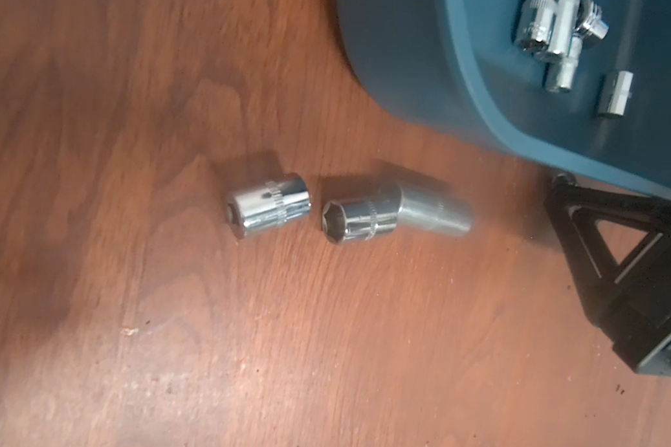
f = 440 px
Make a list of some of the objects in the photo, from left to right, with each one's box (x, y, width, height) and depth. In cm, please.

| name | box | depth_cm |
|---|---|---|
| silver metal socket | [226, 174, 85, 64] | 14.1 |
| silver metal socket | [322, 182, 152, 62] | 17.5 |
| silver metal socket | [545, 33, 39, 60] | 23.7 |
| silver metal socket | [598, 71, 35, 47] | 27.1 |

